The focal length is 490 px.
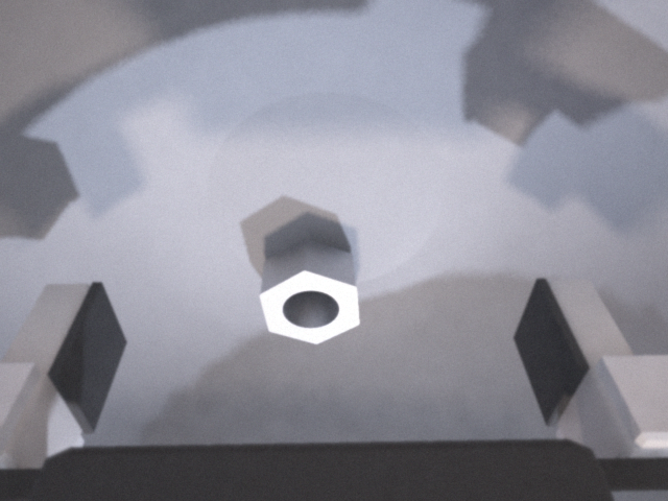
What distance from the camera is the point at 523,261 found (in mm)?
166

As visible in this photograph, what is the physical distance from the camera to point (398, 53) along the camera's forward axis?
0.129 meters

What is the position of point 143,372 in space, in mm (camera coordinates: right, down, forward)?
(-67, 43, 173)

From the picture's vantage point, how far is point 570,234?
15.0cm

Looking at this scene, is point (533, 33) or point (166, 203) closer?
point (533, 33)

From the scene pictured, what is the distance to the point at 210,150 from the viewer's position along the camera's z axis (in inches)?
5.88

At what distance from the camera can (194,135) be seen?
0.145m

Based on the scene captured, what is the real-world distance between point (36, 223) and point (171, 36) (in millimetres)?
63

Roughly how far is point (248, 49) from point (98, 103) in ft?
0.129

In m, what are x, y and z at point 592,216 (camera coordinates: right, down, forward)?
(0.074, -0.010, 0.142)

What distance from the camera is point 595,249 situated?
5.76 inches

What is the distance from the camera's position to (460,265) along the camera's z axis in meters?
0.179

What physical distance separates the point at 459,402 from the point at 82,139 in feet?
0.502

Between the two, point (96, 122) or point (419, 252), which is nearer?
point (96, 122)

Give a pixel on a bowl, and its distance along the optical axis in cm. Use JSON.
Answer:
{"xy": [344, 159], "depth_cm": 15.3}

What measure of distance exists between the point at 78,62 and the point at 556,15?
0.100m

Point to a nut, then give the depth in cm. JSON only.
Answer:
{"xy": [309, 309], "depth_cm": 18.4}

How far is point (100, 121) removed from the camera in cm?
12.6
